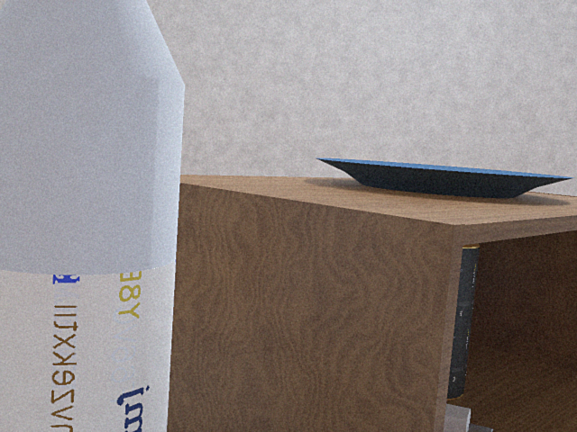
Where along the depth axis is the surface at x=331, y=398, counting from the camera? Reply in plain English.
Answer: Depth: 0.329 metres.
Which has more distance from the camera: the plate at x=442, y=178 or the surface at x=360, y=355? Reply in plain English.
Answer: It would be the plate at x=442, y=178.
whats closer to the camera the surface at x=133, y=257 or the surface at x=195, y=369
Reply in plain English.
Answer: The closer one is the surface at x=133, y=257.
